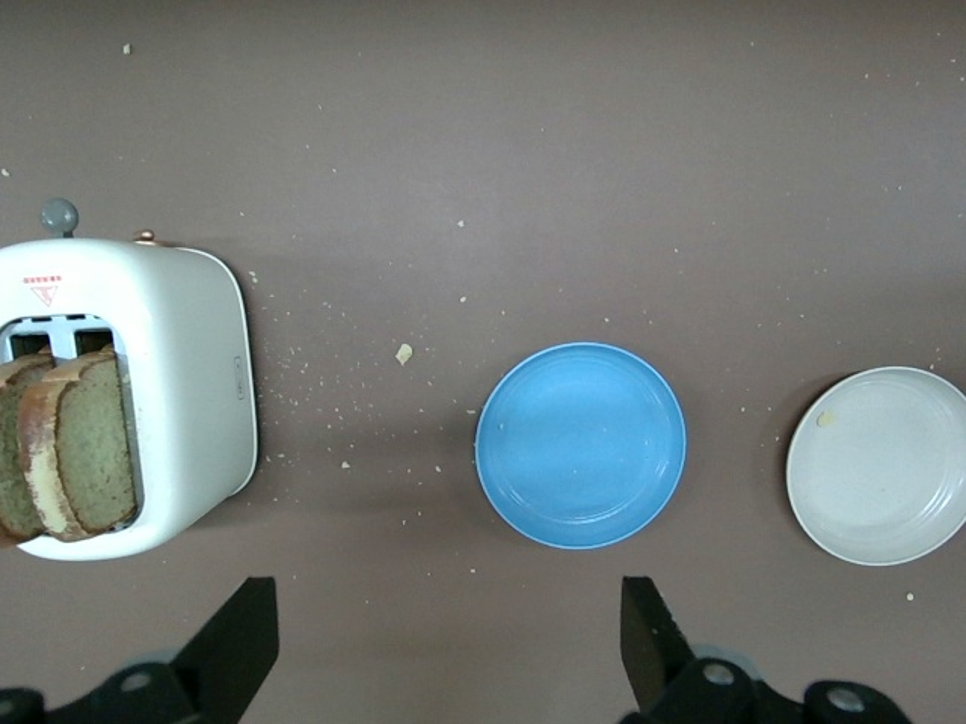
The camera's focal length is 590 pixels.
If I tell the robot to shift its gripper rightward in the camera frame, will that help it reach the toaster?
no

If the gripper must move toward the toaster, should it shift right or left in this view?
left

